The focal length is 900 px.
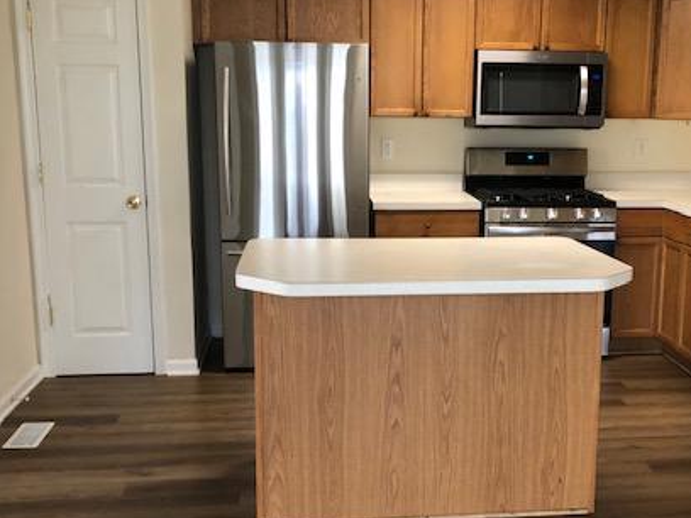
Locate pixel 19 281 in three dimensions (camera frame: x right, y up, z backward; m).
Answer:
(-1.56, -0.11, -4.50)

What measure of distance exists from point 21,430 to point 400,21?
2833 mm

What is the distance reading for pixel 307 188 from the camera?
4698mm

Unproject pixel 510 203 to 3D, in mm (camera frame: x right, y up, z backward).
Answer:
(901, 300, -4882)

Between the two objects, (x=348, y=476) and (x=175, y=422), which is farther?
(x=175, y=422)

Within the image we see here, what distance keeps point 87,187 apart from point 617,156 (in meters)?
3.08

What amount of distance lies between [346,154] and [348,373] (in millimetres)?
1956

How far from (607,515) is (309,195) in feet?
7.54

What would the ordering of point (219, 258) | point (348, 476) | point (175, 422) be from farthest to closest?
point (219, 258)
point (175, 422)
point (348, 476)

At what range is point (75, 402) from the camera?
4.41 meters

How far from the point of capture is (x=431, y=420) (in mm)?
3001

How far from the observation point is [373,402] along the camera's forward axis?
2969 millimetres

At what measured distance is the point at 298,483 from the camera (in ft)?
9.91

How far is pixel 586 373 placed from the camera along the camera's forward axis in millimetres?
2995

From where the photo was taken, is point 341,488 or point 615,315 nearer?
point 341,488

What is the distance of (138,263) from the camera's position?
475cm

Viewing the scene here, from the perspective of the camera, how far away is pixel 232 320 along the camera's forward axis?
4.78 metres

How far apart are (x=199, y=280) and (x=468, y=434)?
7.84 feet

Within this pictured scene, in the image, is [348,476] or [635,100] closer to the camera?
[348,476]

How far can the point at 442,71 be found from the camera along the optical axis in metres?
5.04

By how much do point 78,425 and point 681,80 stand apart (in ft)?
12.0

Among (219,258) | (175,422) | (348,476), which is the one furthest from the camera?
(219,258)

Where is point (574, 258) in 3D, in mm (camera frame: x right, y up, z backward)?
(803, 3, -3112)
